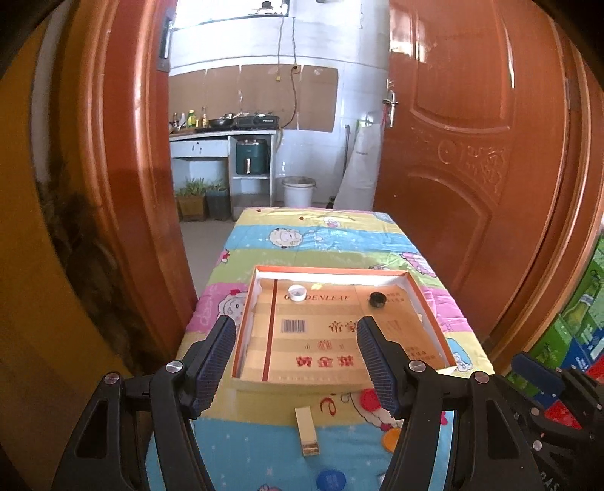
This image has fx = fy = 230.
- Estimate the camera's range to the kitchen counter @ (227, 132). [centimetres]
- roughly 144.4 cm
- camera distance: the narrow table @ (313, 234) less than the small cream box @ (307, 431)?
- no
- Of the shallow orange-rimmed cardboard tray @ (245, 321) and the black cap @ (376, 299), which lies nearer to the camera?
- the shallow orange-rimmed cardboard tray
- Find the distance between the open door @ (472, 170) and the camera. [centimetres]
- roughly 54.8 cm
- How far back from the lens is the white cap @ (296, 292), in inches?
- roughly 16.0 in
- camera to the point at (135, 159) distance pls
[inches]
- roughly 7.4 in
